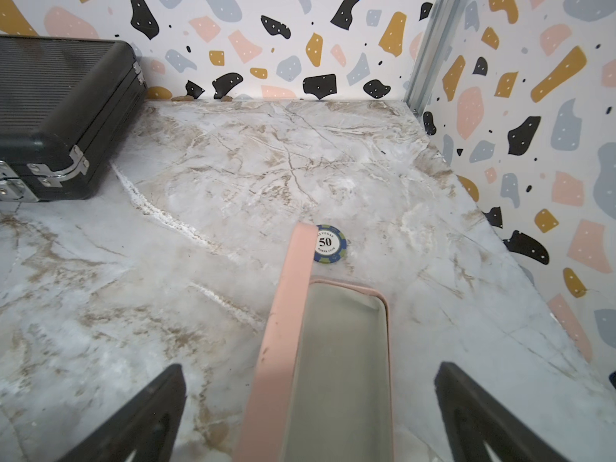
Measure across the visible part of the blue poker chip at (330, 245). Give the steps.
Actual size ≈ 3.6 cm
Edges: (329, 263), (333, 226)
Apparent size = √((333 - 329)² + (263 - 226)²) = 37 px
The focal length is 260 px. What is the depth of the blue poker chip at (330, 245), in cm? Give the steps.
Distance from the camera = focal length · actual size / apparent size = 260 · 3.6 / 37 = 25.3 cm
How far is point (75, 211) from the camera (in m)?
0.242
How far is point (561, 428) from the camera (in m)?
0.169
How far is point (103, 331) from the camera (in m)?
0.182
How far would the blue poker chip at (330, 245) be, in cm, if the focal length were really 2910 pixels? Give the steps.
Distance from the camera = focal length · actual size / apparent size = 2910 · 3.6 / 37 = 283.1 cm
